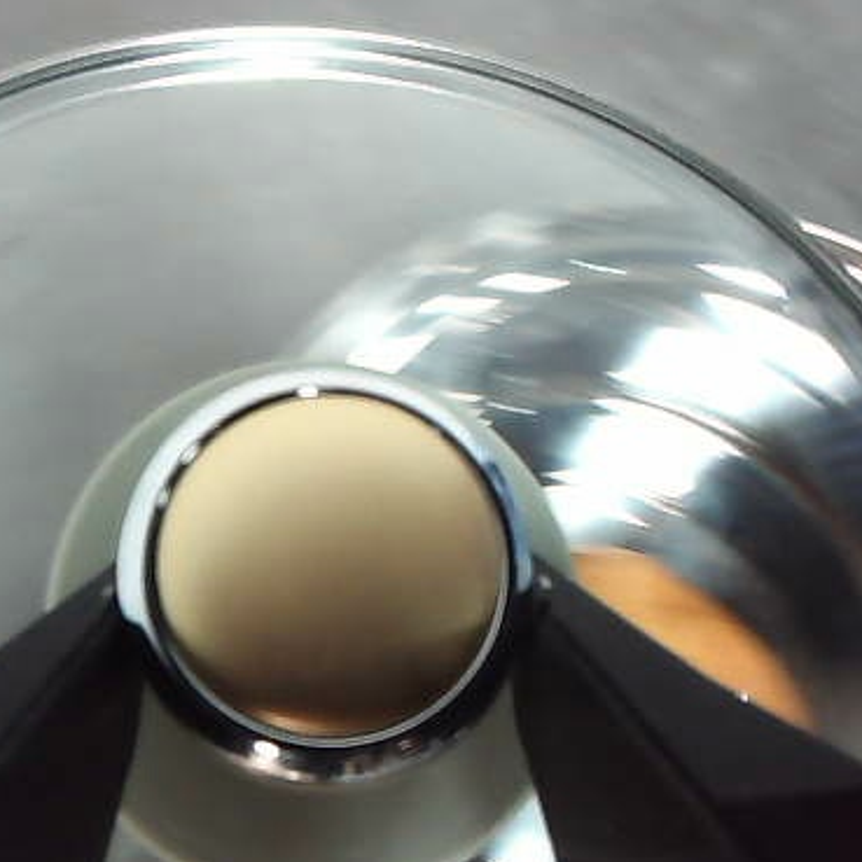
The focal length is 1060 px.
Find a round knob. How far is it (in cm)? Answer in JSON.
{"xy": [332, 536], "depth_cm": 10.9}
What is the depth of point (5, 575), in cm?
38.9
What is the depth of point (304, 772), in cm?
10.4
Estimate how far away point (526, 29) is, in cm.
51.9
